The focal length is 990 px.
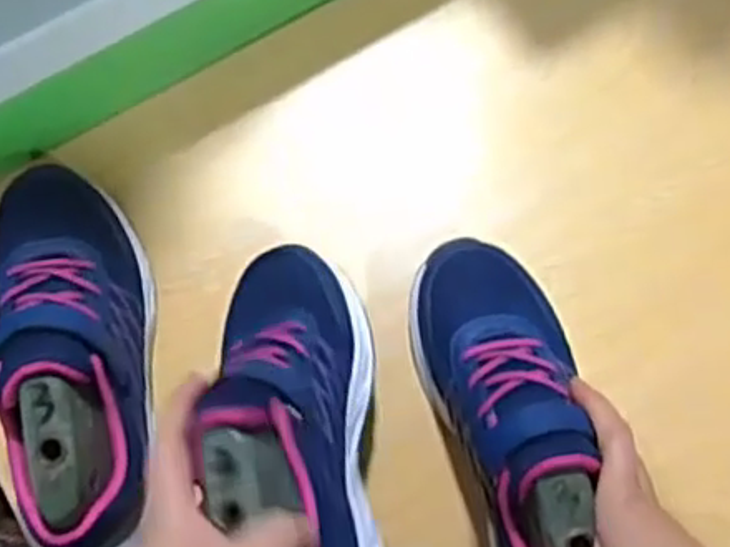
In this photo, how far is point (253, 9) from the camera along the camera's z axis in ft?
2.363

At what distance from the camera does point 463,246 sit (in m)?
0.616

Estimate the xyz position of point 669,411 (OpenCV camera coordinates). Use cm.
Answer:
(19.9, 9.0, 64.8)

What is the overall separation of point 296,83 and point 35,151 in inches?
7.42

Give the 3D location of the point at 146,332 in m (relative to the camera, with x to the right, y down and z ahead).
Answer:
(-0.141, 0.037, 0.649)

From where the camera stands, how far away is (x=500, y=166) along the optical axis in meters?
0.687

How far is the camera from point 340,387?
1.846 feet

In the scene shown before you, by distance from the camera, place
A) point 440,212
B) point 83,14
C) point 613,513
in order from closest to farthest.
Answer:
point 613,513
point 83,14
point 440,212

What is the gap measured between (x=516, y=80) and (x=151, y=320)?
0.304m

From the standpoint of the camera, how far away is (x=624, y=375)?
25.89 inches

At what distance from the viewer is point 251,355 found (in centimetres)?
54.0

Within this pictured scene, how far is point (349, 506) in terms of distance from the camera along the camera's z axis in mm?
535

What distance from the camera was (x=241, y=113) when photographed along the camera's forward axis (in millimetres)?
705

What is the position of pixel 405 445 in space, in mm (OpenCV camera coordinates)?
(26, 107, 628)

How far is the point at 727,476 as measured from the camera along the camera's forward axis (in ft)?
2.064

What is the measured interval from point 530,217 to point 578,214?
0.036 m

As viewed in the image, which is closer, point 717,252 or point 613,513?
point 613,513

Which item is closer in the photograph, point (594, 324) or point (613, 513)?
point (613, 513)

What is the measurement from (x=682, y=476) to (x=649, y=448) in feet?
0.085

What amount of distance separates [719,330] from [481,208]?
18.2cm

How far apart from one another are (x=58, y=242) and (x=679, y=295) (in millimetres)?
414

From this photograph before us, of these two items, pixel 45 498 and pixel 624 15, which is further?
pixel 624 15

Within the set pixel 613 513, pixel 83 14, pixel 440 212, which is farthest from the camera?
pixel 440 212
